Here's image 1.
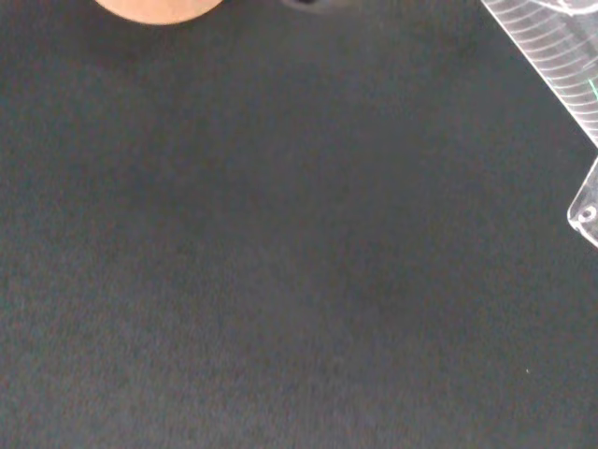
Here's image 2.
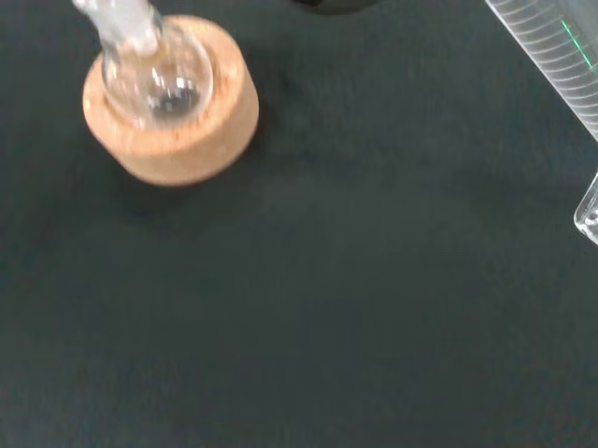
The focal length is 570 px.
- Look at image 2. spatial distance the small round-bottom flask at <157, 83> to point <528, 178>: 16.9 cm
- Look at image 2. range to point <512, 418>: 22.0 cm
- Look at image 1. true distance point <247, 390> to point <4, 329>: 10.5 cm
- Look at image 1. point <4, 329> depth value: 24.1 cm
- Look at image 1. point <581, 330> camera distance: 25.9 cm
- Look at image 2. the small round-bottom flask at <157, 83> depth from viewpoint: 25.1 cm
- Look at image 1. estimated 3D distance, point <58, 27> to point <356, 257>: 16.3 cm
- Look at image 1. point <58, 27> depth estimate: 24.7 cm
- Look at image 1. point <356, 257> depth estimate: 25.3 cm
